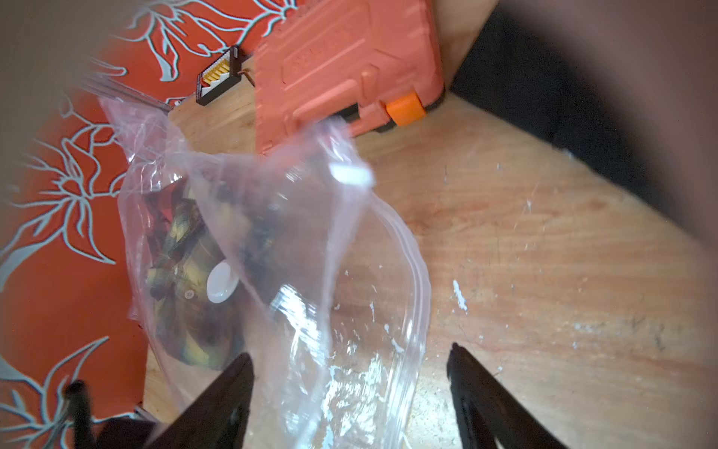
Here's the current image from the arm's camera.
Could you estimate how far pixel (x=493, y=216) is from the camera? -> 0.250 m
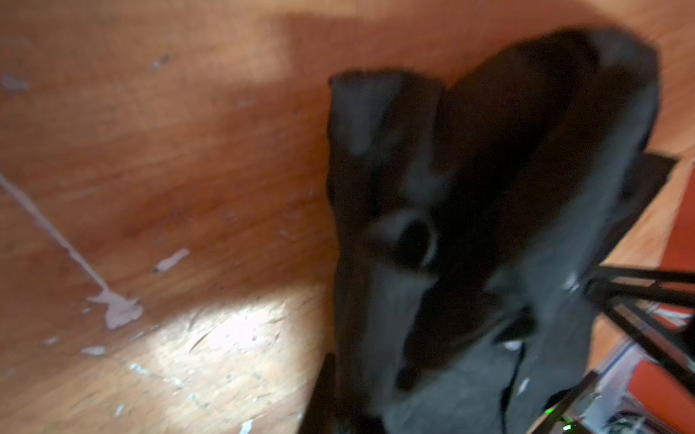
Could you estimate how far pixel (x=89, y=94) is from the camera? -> 0.064 m
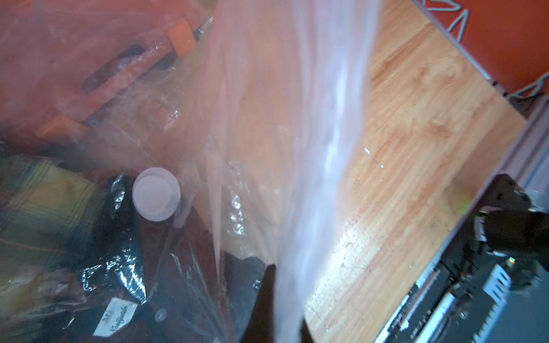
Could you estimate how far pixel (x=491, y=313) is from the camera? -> 0.300 m
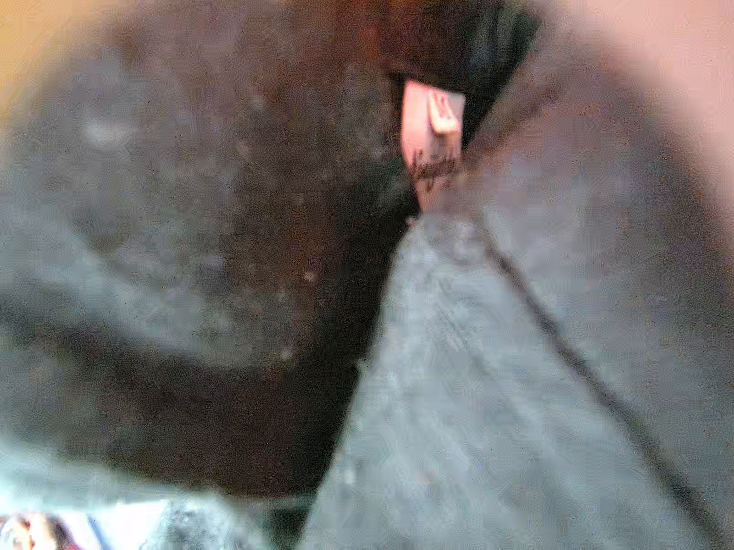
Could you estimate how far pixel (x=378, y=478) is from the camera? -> 0.066 m
